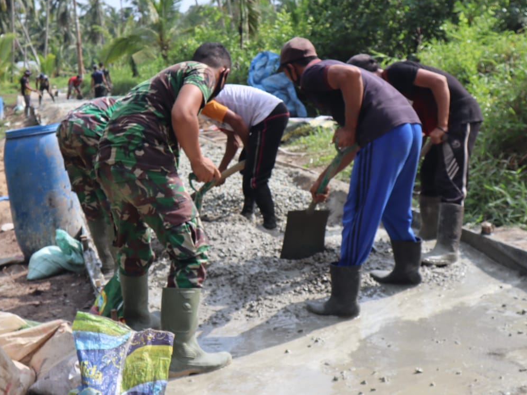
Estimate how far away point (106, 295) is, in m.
3.121
